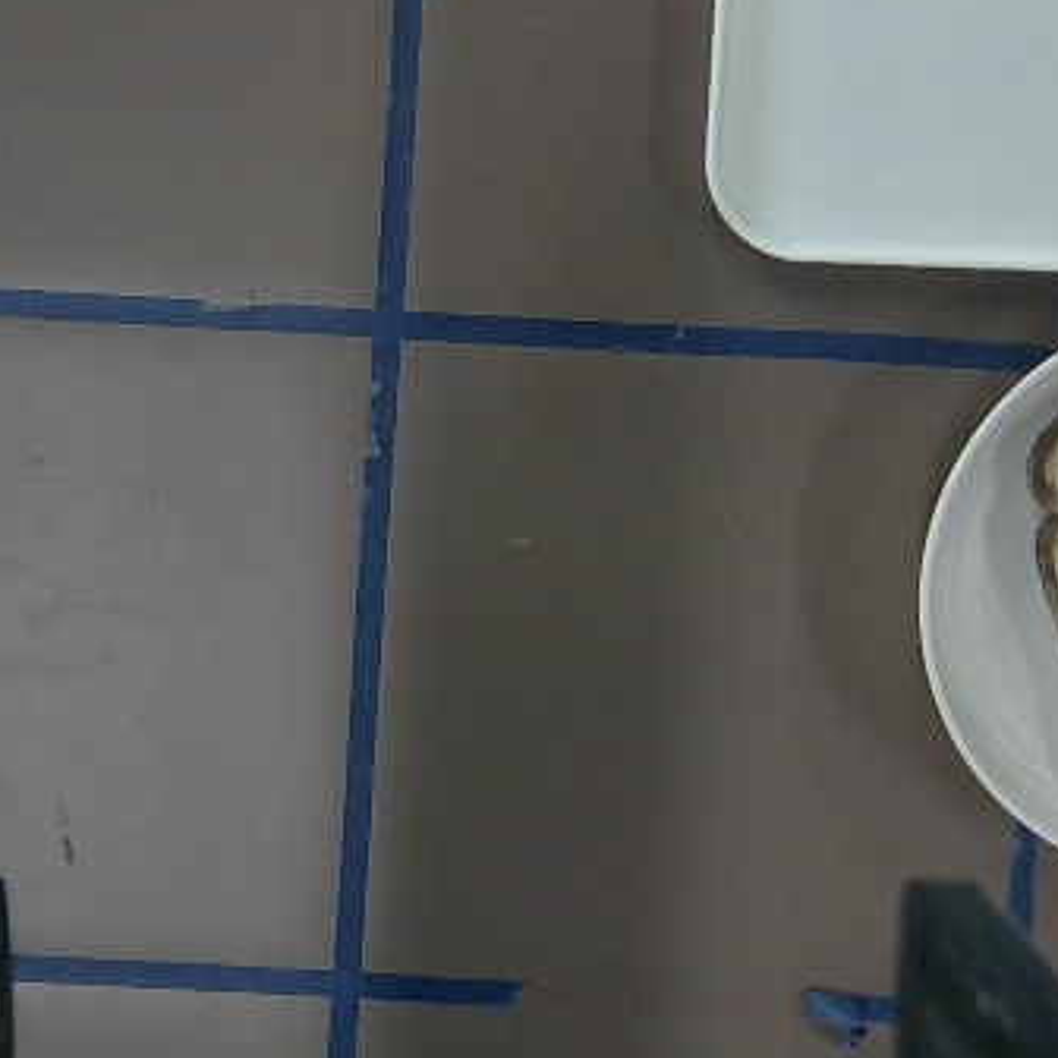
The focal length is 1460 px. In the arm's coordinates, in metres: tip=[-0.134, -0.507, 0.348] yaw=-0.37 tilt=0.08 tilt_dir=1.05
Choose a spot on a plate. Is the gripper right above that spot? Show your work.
Plate: pixel (984, 612)
Where the gripper would land: (362, 525)
Error right in the image: about 0.215 m
Error up in the image: about -0.035 m
Image right, in the arm's axes = (cos(yaw), sin(yaw)) = (cos(-0.37), sin(-0.37)) = (0.932, -0.362)
Image up, in the arm's axes = (-sin(yaw), cos(yaw)) = (0.362, 0.932)
Move = error right * image right + error up * image up = 0.215 * (0.932, -0.362) + (-0.035) * (0.362, 0.932) = (0.188, -0.110) m
Target = tip + move = (-0.134, -0.507) + (0.188, -0.110) = (0.054, -0.617) m
Length of the move = sqrt(0.188^2 + (-0.110)^2) = 0.218 m
Lined up (within 0.02 m)? 0.218 >= 0.02, so no
